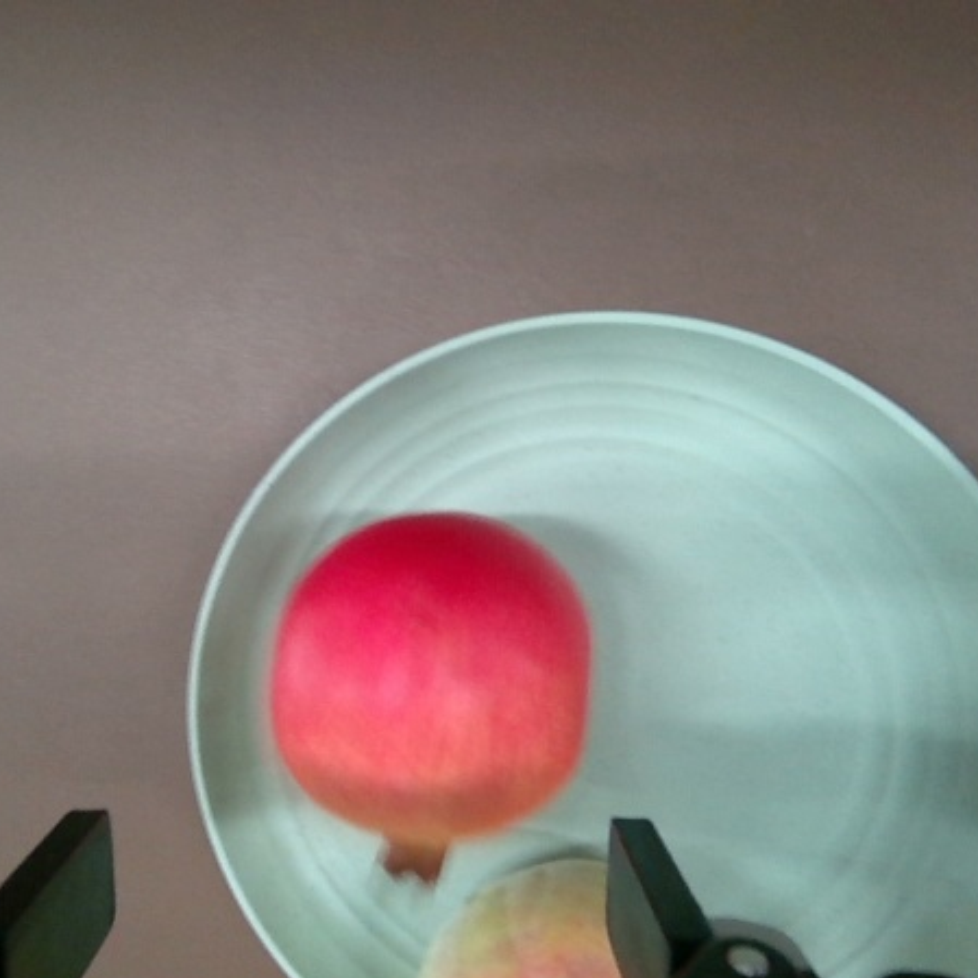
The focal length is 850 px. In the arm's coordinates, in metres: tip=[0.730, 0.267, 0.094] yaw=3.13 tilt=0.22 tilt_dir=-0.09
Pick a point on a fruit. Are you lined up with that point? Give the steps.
Fruit: pixel (430, 674)
Where the gripper would land: (393, 791)
Gap right in the picture ≈ 0.009 m
Gap up in the picture ≈ 0.027 m
Picture right, in the arm's axes = (cos(yaw), sin(yaw)) = (cos(3.13), sin(3.13)) = (-1.000, 0.012)
Picture up, in the arm's axes = (-sin(yaw), cos(yaw)) = (-0.012, -1.000)
Move = gap right * picture right + gap up * picture up = 0.009 * (-1.000, 0.012) + 0.027 * (-0.012, -1.000) = (-0.009, -0.027) m
Target = tip + move = (0.730, 0.267) + (-0.009, -0.027) = (0.721, 0.240) m
Length of the move = sqrt((-0.009)^2 + (-0.027)^2) = 0.028 m
Lined up (within 0.02 m)? 0.028 >= 0.02, so no
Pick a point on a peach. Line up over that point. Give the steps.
Peach: pixel (539, 968)
Where the gripper would land: (393, 791)
Gap right in the picture ≈ 0.031 m
Gap up in the picture ≈ -0.048 m
Picture right, in the arm's axes = (cos(yaw), sin(yaw)) = (cos(3.13), sin(3.13)) = (-1.000, 0.012)
Picture up, in the arm's axes = (-sin(yaw), cos(yaw)) = (-0.012, -1.000)
Move = gap right * picture right + gap up * picture up = 0.031 * (-1.000, 0.012) + (-0.048) * (-0.012, -1.000) = (-0.030, 0.048) m
Target = tip + move = (0.730, 0.267) + (-0.030, 0.048) = (0.700, 0.315) m
Length of the move = sqrt((-0.030)^2 + 0.048^2) = 0.057 m
Lined up before moving (within 0.02 m)? 0.057 >= 0.02, so no
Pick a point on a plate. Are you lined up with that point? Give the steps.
Plate: pixel (811, 591)
Where the gripper would land: (393, 791)
Gap right in the picture ≈ 0.100 m
Gap up in the picture ≈ 0.034 m
Picture right, in the arm's axes = (cos(yaw), sin(yaw)) = (cos(3.13), sin(3.13)) = (-1.000, 0.012)
Picture up, in the arm's axes = (-sin(yaw), cos(yaw)) = (-0.012, -1.000)
Move = gap right * picture right + gap up * picture up = 0.100 * (-1.000, 0.012) + 0.034 * (-0.012, -1.000) = (-0.100, -0.033) m
Target = tip + move = (0.730, 0.267) + (-0.100, -0.033) = (0.630, 0.234) m
Length of the move = sqrt((-0.100)^2 + (-0.033)^2) = 0.105 m
Lined up (within 0.02 m)? 0.105 >= 0.02, so no
